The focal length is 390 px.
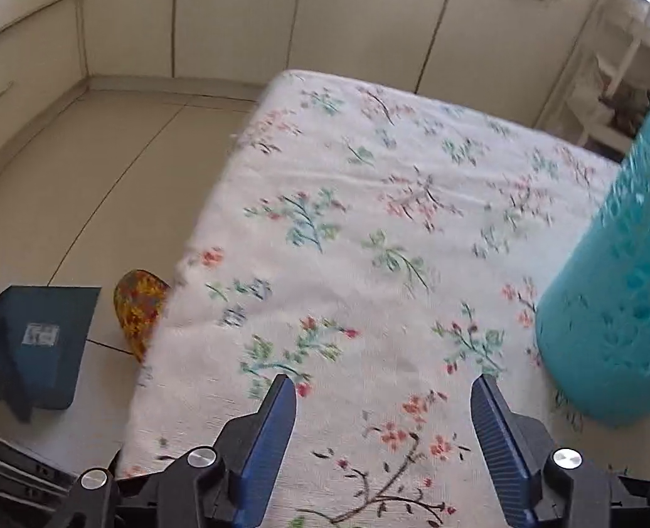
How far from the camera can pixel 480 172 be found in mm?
268

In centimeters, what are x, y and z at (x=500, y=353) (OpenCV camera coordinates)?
(8.5, 4.3, 17.0)

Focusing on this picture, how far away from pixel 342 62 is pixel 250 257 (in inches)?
37.35

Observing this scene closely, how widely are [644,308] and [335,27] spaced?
1.005 meters

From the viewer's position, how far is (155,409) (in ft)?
0.428

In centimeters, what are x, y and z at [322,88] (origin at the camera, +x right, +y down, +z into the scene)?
(-0.6, -14.8, 30.4)

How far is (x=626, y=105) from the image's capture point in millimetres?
640

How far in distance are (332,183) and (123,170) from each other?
0.836 meters

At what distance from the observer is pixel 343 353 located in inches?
6.29

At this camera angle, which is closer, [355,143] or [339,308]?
[339,308]

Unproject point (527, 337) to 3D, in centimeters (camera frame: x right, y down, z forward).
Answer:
(10.4, 3.8, 17.8)

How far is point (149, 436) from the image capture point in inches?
4.84

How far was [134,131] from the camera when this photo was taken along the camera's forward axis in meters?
0.965

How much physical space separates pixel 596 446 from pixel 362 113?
10.90 inches

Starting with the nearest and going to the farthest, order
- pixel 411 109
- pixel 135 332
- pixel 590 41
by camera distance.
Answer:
1. pixel 411 109
2. pixel 135 332
3. pixel 590 41

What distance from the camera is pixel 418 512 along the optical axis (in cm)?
11.8

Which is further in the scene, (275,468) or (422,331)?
(422,331)

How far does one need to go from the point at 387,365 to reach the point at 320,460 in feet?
0.166

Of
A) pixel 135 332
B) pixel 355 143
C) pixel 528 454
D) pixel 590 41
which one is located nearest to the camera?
pixel 528 454

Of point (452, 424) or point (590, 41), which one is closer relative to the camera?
point (452, 424)

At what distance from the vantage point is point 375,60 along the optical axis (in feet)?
3.065

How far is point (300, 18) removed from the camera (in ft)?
2.860

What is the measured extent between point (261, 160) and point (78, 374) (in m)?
0.539
